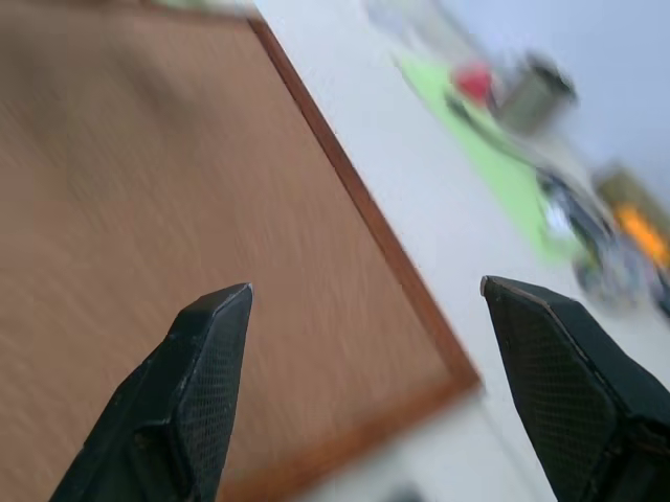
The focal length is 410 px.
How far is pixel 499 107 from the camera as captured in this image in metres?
0.505

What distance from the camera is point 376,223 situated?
30.4 centimetres

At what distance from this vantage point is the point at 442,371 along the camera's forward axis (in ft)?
0.833

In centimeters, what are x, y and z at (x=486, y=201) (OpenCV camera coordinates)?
(14.9, -4.8, 39.4)

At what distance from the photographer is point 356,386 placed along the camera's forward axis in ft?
0.736

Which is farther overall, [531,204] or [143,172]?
[531,204]

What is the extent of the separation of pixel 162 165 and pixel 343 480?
20.6 cm

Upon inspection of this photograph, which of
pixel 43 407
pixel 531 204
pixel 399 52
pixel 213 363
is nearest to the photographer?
pixel 213 363

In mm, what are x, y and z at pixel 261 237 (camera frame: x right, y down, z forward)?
(-43, -9, 255)

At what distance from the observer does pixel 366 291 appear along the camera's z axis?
266mm

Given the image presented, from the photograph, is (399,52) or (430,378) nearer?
(430,378)

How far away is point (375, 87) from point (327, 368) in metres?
0.316

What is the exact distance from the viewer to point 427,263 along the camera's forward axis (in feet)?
1.004

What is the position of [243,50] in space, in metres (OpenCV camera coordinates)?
(-0.077, -0.178, 0.361)

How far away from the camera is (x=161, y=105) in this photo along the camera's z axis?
283 mm

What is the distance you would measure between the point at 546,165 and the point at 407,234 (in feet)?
0.948

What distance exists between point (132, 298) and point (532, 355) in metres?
0.184

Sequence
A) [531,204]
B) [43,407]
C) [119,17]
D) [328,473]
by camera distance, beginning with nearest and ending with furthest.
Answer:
[43,407], [328,473], [119,17], [531,204]

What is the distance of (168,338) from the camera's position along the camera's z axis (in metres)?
0.072

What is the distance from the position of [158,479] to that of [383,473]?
0.572 feet

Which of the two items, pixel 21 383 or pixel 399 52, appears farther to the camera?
pixel 399 52

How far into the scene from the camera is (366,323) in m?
0.252

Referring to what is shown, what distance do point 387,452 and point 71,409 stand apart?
0.150m
